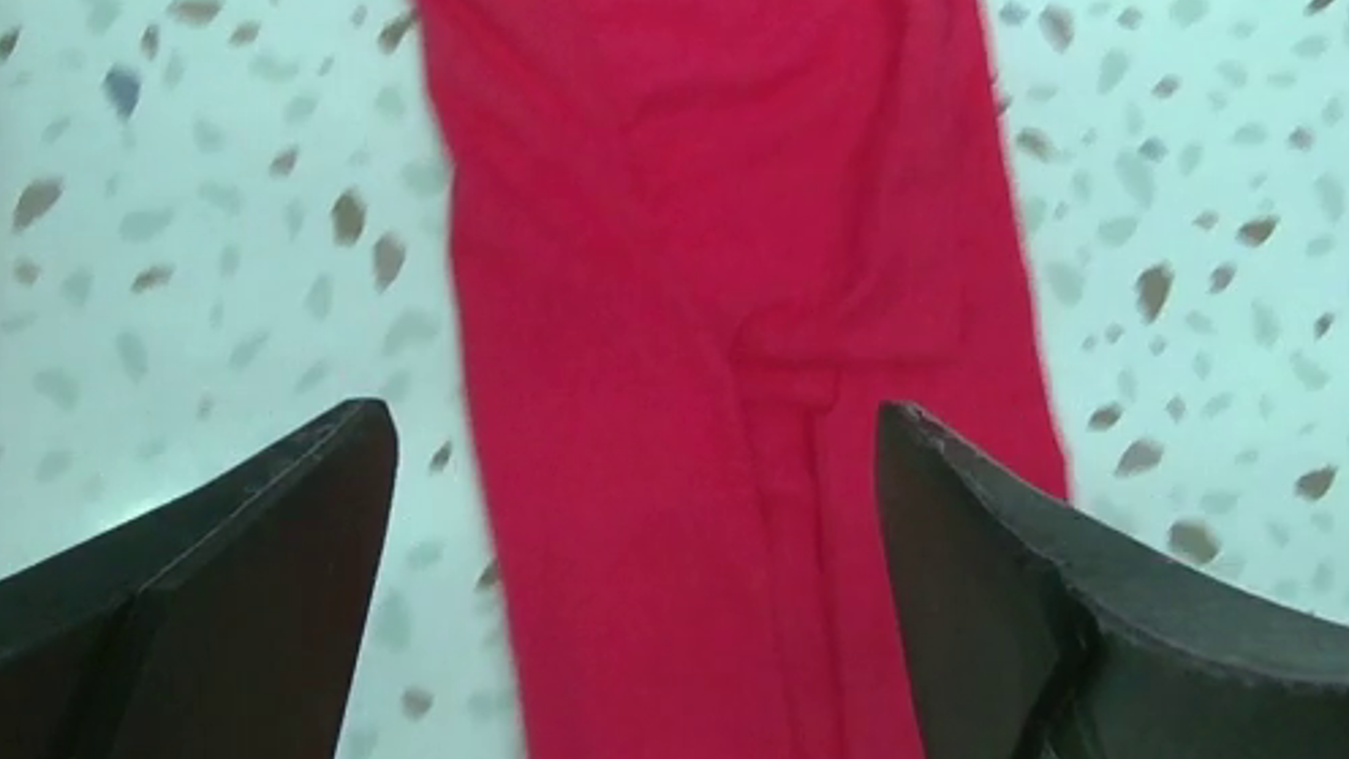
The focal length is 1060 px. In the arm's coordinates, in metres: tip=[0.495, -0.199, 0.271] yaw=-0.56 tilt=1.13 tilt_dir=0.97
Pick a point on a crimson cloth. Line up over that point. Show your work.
Crimson cloth: pixel (735, 229)
Where the gripper would land: (588, 507)
Error right in the image ≈ 0.055 m
Error up in the image ≈ 0.106 m
Image right, in the arm's axes = (cos(yaw), sin(yaw)) = (cos(-0.56), sin(-0.56)) = (0.847, -0.531)
Image up, in the arm's axes = (-sin(yaw), cos(yaw)) = (0.531, 0.847)
Move = error right × image right + error up × image up = 0.055 × (0.847, -0.531) + 0.106 × (0.531, 0.847) = (0.103, 0.061) m
Goal = tip + move = (0.495, -0.199) + (0.103, 0.061) = (0.598, -0.138) m
Distance to move = √(0.103² + 0.061²) = 0.120 m
Lined up already (within 0.02 m)? 0.120 ≥ 0.02, so no
